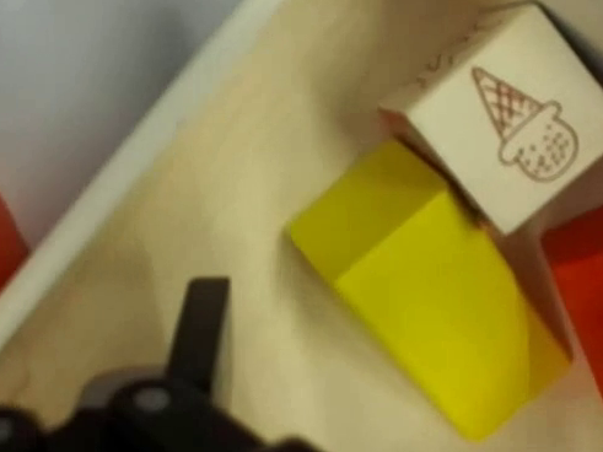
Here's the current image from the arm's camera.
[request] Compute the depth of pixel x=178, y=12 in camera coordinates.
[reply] 0.173m
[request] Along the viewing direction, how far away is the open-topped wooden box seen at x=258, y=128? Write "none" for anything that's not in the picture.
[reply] 0.176m
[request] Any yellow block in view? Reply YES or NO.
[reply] YES
